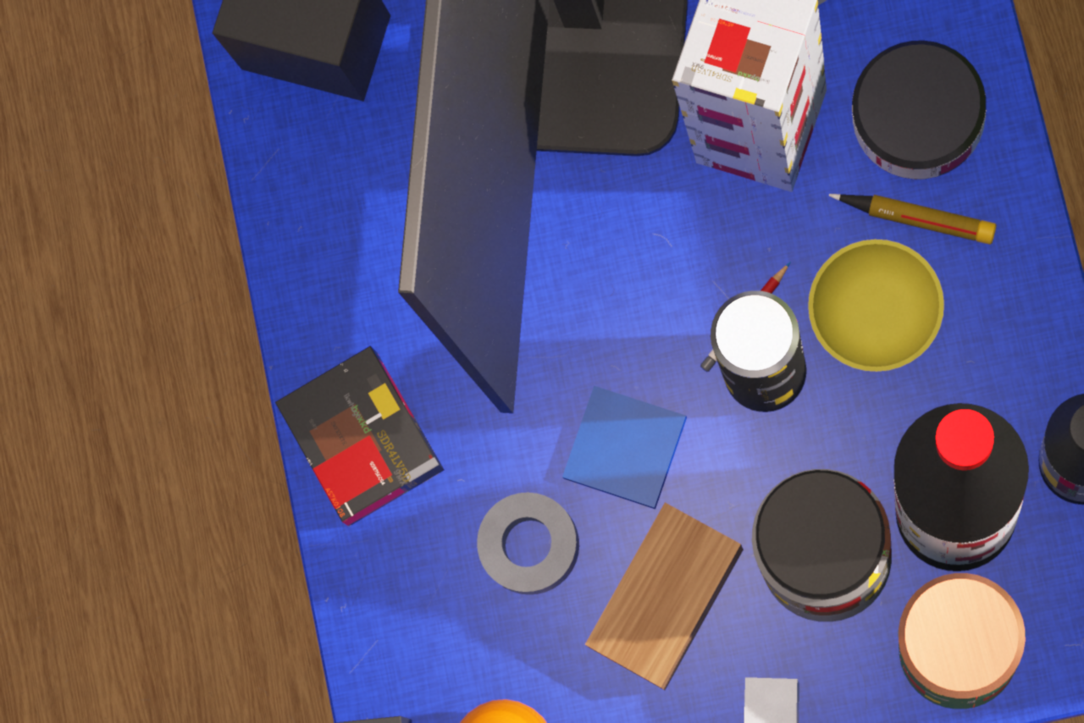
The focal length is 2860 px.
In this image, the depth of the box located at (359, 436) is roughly 1.84 m.
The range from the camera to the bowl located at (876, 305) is 1.83 m.
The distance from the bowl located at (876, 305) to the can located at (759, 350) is 0.16 m.
